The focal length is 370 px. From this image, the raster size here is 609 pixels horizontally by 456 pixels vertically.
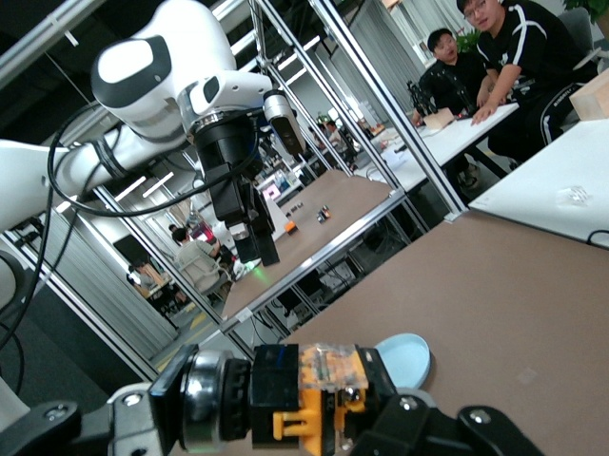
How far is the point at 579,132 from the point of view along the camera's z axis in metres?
1.146

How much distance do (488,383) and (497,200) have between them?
0.665m

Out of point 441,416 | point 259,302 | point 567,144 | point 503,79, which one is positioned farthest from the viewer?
point 503,79

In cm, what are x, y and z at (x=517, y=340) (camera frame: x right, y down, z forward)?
(38.1, 20.2, 66.2)

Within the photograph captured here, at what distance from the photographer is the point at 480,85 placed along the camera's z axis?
9.957 ft

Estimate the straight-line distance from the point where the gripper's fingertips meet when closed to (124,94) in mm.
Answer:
329

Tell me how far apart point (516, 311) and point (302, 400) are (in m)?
0.736

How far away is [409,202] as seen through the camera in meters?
1.870

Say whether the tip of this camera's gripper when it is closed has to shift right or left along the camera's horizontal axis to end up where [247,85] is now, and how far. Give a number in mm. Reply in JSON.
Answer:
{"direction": "left", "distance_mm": 43}

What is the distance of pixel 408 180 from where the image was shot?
6.232 ft

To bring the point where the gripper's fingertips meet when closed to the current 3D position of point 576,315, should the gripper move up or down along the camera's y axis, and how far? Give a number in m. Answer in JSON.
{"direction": "down", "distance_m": 0.088}

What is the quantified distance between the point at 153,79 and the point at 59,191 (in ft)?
0.636

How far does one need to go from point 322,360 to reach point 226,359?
0.036m

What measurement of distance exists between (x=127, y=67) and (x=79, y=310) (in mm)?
1066

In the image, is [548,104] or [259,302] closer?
[259,302]

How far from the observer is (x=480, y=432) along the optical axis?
9.6cm

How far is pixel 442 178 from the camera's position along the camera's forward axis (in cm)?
117.4

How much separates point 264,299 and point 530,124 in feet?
5.959

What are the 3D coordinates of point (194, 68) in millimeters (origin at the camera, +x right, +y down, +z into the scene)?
(-111, -159, 361)

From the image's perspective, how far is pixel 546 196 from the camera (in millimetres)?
970

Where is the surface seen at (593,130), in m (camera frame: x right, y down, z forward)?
(0.864, -0.299, 1.101)

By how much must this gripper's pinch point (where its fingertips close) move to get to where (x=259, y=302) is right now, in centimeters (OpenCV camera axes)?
(-22.0, 29.5, 162.3)

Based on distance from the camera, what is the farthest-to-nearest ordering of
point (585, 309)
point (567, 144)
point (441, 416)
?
point (567, 144) → point (585, 309) → point (441, 416)

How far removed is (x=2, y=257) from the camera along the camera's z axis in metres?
0.393

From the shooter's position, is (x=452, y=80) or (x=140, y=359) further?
(x=452, y=80)

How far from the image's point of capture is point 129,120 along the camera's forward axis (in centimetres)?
38.7

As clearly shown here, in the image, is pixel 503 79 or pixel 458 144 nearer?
pixel 458 144
